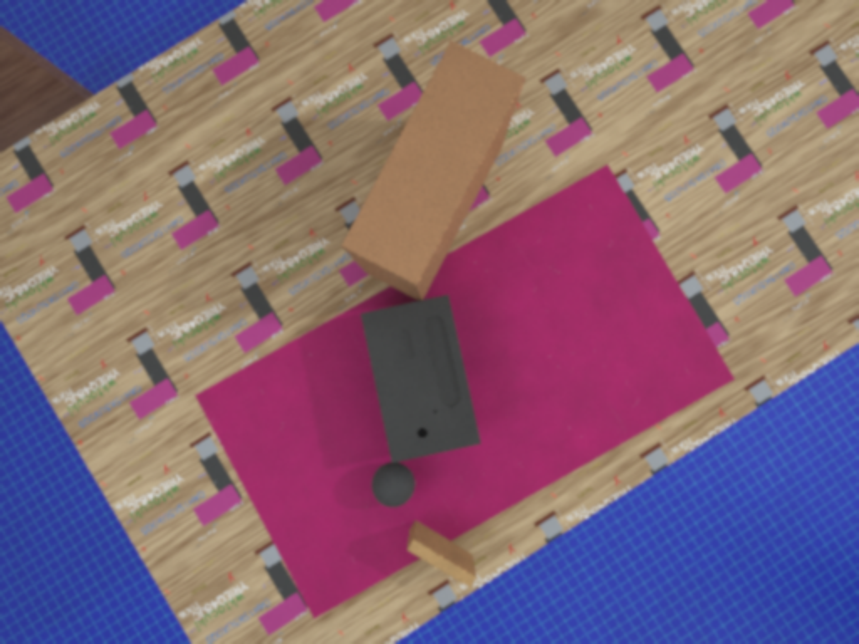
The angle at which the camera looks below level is 87 degrees.
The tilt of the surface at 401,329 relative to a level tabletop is 4 degrees.
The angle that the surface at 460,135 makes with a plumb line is 90 degrees.
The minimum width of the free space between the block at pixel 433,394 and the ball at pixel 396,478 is 9 millimetres.
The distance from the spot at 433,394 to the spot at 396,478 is 119 millimetres.
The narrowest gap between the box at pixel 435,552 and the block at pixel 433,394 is 96 millimetres.
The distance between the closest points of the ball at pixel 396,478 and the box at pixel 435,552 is 34 millimetres.
